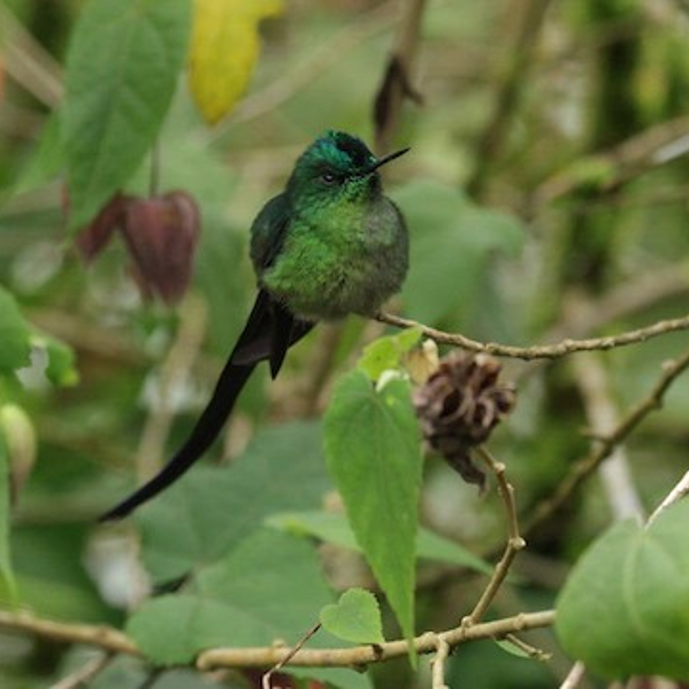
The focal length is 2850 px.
Operator: need width of the dried seed pod @ (462,408)
Round it. Spell it out.
Robot: three centimetres
Operator: The green hummingbird @ (303,274): how wide? Round it. Spell it out.
Robot: five centimetres
Operator: please estimate depth for the green hummingbird @ (303,274)
Round it. Spell it out.
Robot: ninety centimetres
Operator: The dried seed pod @ (462,408) from the green hummingbird @ (303,274), distance? Round it. Spell it out.
Robot: seven centimetres
